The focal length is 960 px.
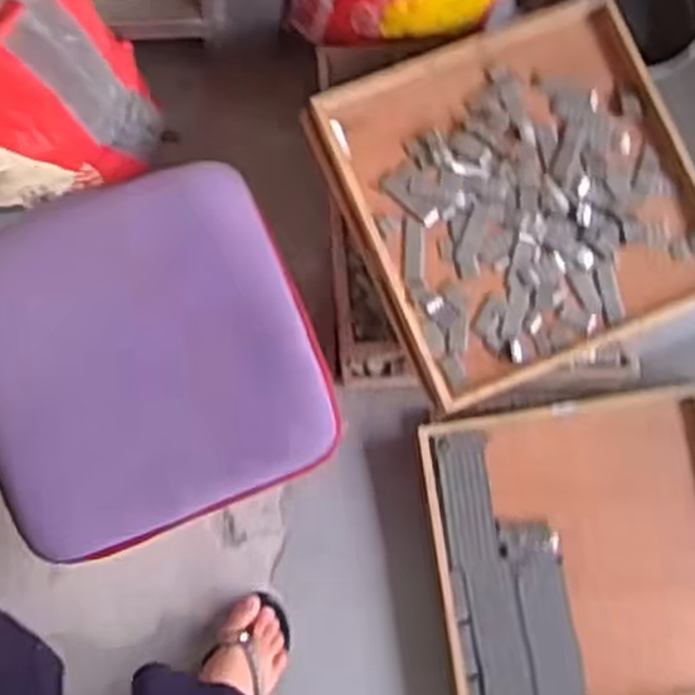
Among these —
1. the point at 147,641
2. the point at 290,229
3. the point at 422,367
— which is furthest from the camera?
the point at 290,229

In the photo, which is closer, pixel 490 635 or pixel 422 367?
pixel 422 367

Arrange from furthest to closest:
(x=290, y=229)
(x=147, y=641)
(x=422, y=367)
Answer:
(x=290, y=229)
(x=147, y=641)
(x=422, y=367)

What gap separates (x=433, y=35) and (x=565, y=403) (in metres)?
0.532

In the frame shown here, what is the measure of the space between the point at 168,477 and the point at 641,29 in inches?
38.22

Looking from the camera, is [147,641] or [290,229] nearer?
[147,641]

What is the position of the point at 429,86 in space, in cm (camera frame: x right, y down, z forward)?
(10.2, -32.4, 117.3)

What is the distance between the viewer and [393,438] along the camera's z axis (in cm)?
136.8

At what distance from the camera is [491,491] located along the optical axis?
1311mm

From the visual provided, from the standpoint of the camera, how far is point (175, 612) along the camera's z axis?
4.254 ft

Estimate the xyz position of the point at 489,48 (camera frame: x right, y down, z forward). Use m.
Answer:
(0.177, -0.374, 1.184)

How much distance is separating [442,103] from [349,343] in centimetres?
33.6

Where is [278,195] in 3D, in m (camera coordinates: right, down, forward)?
(-0.103, -0.227, 1.421)

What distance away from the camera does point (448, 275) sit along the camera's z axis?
1.157 m

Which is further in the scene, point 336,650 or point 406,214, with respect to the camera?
point 336,650

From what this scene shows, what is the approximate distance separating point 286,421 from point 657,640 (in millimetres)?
769

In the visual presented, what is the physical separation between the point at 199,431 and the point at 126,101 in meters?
0.531

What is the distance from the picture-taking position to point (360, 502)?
1.343m

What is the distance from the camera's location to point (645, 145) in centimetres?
120.5

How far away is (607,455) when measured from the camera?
1365mm

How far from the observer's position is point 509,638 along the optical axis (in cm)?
130.4

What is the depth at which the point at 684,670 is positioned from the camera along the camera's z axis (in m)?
1.356

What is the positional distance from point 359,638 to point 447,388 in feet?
1.337
